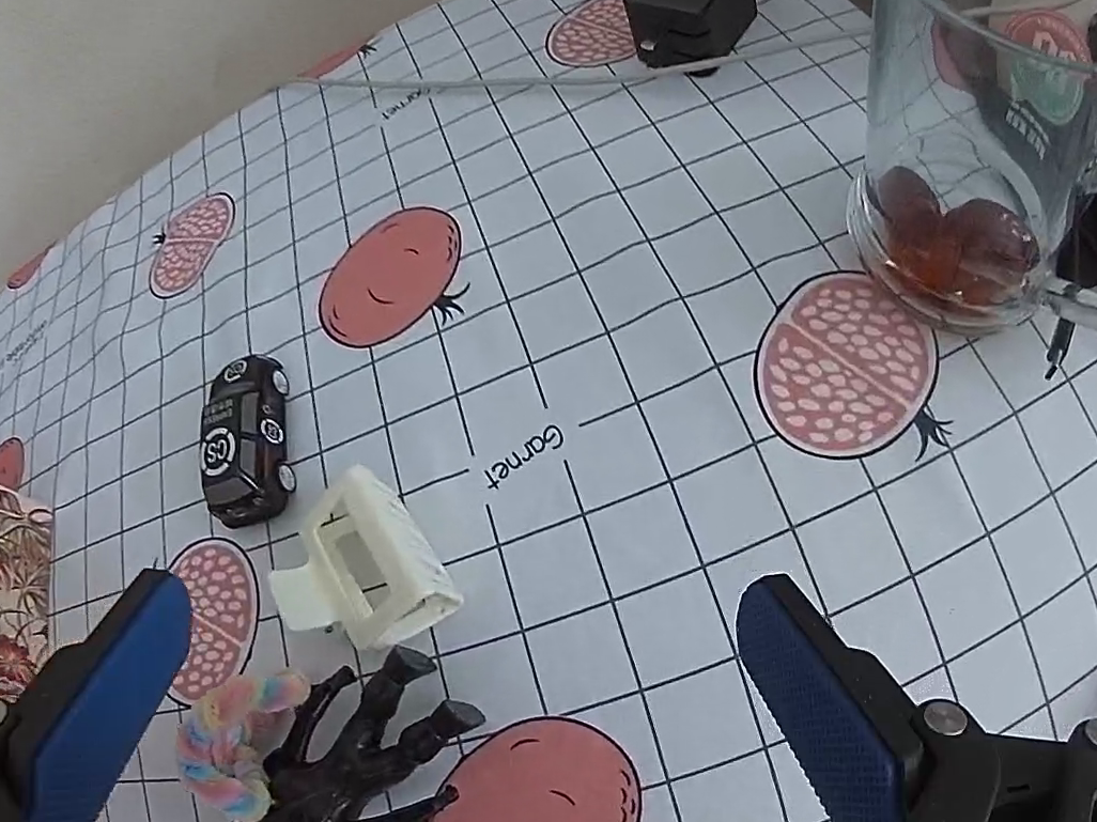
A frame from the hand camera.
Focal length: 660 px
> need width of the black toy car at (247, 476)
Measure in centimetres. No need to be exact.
3 cm
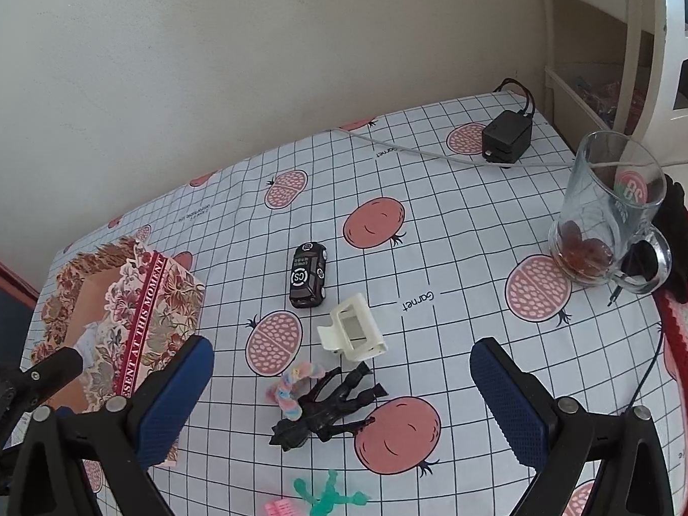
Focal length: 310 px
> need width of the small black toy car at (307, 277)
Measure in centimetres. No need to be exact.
3 cm
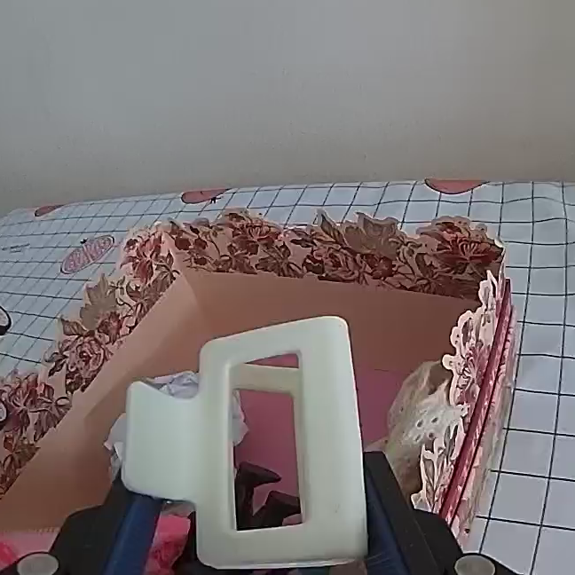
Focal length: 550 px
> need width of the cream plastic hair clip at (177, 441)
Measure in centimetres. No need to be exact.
5 cm
